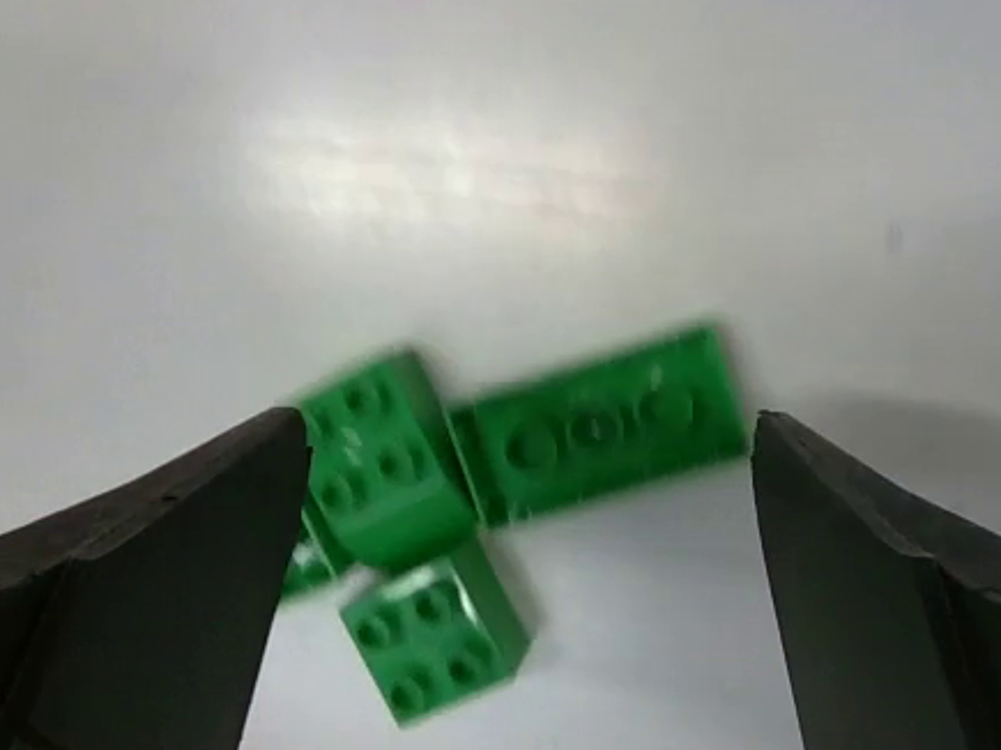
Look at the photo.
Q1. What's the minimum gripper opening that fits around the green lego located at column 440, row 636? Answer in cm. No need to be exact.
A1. around 3 cm

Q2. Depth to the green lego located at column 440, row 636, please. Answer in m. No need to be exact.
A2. around 0.20 m

